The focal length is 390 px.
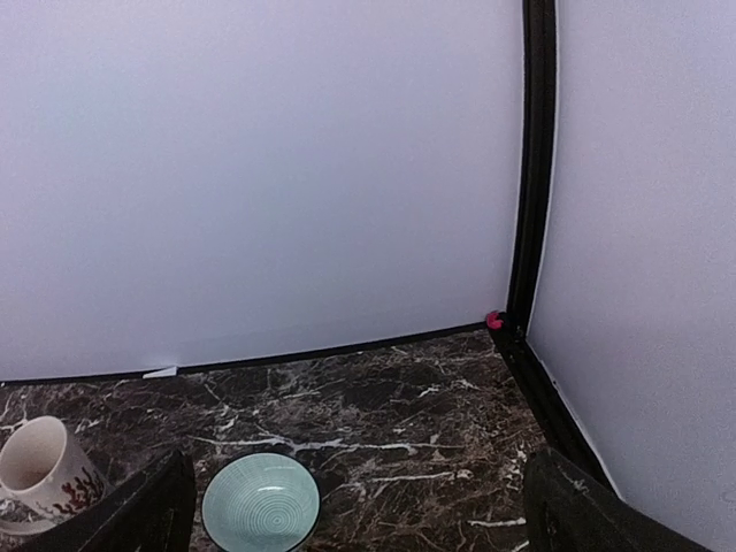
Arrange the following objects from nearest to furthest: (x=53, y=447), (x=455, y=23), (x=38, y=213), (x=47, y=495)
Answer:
(x=47, y=495) → (x=53, y=447) → (x=455, y=23) → (x=38, y=213)

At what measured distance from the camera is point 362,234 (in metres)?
0.504

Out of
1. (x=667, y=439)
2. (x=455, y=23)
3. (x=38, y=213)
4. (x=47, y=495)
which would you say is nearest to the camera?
(x=47, y=495)

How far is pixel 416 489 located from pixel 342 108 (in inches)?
16.44

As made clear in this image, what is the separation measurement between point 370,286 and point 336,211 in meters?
0.123

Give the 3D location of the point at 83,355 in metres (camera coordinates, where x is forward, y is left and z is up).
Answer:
(0.545, 0.461, -0.133)

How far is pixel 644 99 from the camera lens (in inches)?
10.42

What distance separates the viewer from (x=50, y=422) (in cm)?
29.3

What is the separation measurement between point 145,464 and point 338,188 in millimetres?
419

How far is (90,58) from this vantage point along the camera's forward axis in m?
0.334

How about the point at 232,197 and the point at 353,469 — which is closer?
the point at 353,469

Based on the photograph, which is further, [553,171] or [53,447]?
[553,171]

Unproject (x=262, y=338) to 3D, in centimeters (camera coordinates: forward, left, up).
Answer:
(56.3, 13.8, -9.0)

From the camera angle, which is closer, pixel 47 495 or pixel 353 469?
pixel 47 495

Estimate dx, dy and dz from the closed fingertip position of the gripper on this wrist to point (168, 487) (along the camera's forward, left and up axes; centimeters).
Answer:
(-1.4, 4.7, 0.1)

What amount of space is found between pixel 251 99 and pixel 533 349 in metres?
0.537

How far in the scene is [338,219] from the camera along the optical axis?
1.604 ft

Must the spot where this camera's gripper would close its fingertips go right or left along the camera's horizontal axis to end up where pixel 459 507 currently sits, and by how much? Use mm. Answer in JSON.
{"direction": "right", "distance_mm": 101}

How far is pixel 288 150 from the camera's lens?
43.4 cm

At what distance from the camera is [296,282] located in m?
0.528

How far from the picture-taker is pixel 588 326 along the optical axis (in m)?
0.424

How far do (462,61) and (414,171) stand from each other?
14.9 centimetres

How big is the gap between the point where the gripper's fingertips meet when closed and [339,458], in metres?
0.343

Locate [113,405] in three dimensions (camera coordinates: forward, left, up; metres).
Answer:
(0.484, 0.359, -0.189)

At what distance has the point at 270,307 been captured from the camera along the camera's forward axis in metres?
0.543

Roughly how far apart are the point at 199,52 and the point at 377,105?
0.210 m

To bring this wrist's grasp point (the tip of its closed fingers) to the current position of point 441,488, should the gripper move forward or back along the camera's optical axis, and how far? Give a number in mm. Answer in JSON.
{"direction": "forward", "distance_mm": 264}
